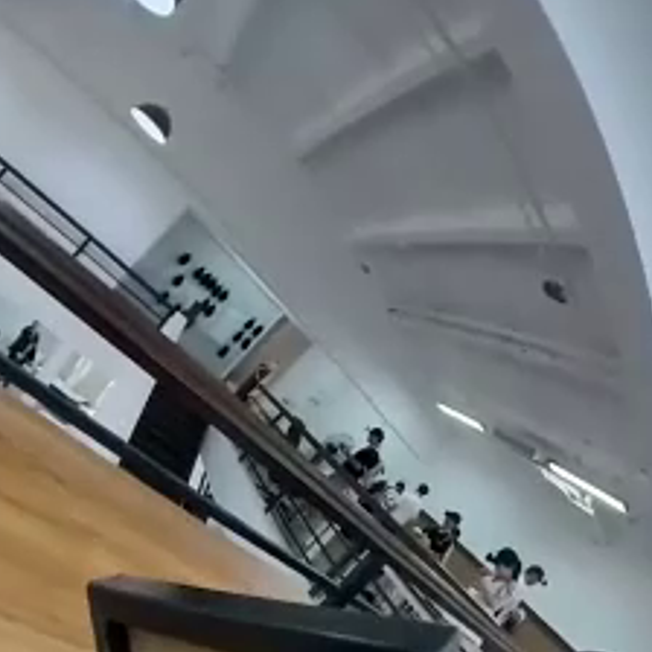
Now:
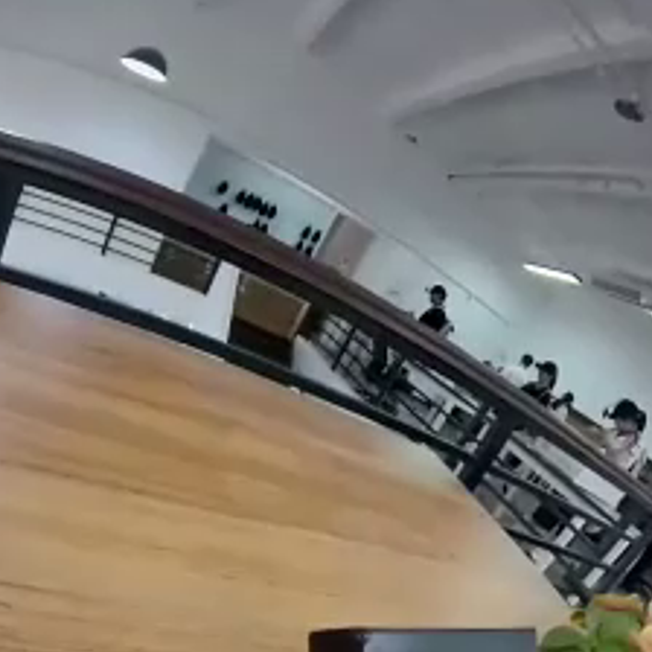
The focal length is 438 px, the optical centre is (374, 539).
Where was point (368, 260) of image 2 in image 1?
[299, 365]
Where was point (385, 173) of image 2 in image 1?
[335, 292]
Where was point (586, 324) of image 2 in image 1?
[483, 468]
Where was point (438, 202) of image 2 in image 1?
[375, 331]
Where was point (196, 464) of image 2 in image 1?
[43, 579]
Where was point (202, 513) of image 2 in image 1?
[34, 635]
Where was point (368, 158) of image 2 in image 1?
[323, 275]
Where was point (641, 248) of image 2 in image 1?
[544, 411]
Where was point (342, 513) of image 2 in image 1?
hidden
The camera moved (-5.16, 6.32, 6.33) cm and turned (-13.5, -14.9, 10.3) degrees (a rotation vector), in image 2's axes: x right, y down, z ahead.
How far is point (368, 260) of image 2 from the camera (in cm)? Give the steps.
In image 1: (299, 365)
Lens distortion: too large to triangulate
Depth ≈ 512.0 cm
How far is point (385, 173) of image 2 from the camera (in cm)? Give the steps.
In image 1: (335, 292)
Lens distortion: too large to triangulate
Depth ≈ 449.4 cm
